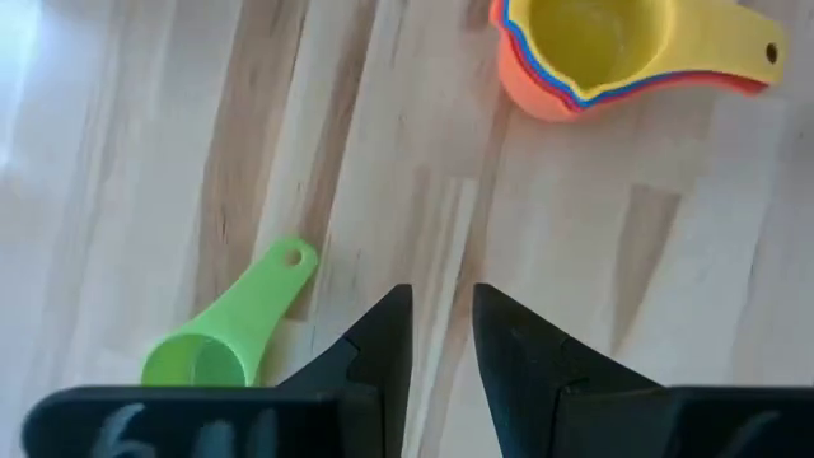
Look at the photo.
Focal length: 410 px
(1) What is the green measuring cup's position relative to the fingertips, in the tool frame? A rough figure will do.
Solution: Left 140 mm, then down 108 mm, then forward 123 mm.
